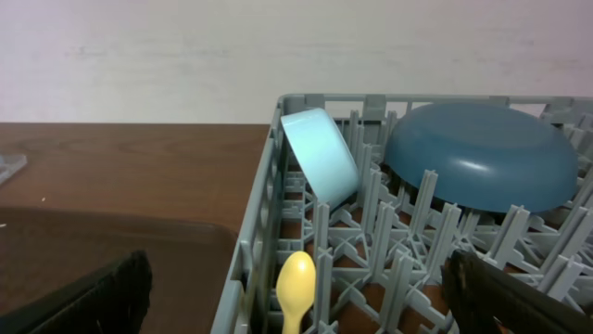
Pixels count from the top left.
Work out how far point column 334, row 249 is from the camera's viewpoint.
12.3 inches
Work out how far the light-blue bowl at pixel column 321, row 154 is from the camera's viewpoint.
11.3 inches
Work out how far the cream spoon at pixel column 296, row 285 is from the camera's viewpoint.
9.2 inches
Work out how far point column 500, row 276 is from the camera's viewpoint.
2.9 inches
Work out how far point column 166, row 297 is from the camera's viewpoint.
10.7 inches
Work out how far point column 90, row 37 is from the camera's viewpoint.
21.8 inches
